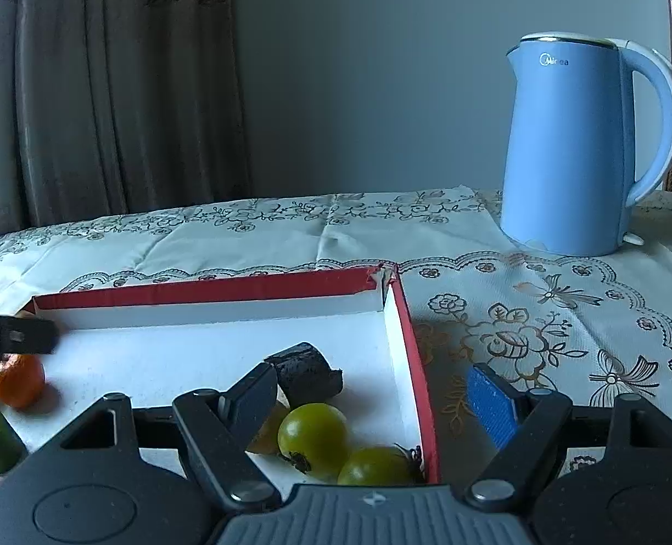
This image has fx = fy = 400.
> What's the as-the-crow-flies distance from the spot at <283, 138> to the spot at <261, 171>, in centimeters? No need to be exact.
15
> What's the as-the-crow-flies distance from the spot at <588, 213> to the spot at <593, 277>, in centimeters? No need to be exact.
7
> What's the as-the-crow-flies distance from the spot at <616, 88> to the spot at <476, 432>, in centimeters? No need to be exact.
35
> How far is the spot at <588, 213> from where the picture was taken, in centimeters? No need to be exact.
36
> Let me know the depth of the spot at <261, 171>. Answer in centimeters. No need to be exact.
133
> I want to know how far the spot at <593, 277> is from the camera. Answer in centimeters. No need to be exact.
33
